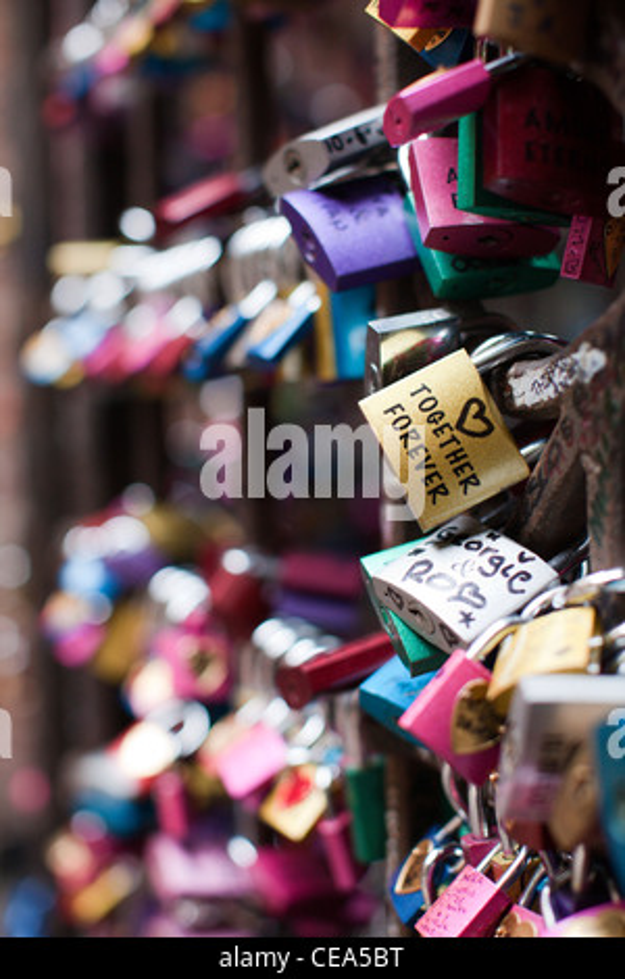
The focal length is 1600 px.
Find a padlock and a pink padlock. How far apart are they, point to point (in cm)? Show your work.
Padlock: pixel (461, 582), depth ≈ 39.0 cm
Pink padlock: pixel (446, 707), depth ≈ 36.8 cm
Offset across the image ≈ 2.8 cm
Depth offset = 39.0 - 36.8 = 2.2 cm
Straight-line distance = √(offset across the image² + depth offset²) = √(2.8² + 2.2²) = 3.6 cm
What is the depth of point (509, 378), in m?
0.40
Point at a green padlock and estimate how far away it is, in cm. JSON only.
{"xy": [361, 782], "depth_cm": 51.4}
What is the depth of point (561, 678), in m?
0.34
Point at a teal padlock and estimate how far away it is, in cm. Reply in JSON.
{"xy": [480, 271], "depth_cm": 42.2}
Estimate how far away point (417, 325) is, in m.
0.41
